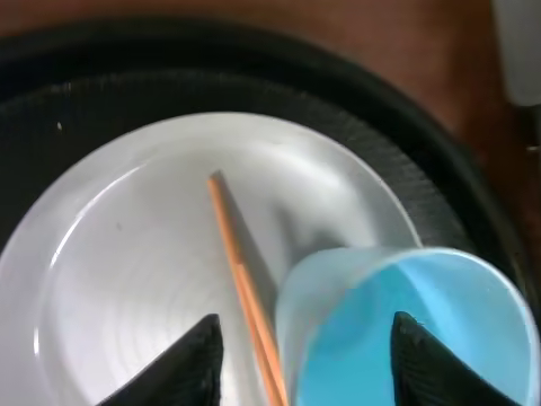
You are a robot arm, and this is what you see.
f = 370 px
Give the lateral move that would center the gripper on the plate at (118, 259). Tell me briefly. I'd say 8.4 cm to the left.
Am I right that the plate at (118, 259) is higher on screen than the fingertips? Yes.
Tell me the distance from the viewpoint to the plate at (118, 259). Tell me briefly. It's 16.1 cm away.
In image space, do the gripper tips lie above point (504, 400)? Yes.
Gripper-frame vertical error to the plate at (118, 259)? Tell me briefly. Go 2.1 cm down.
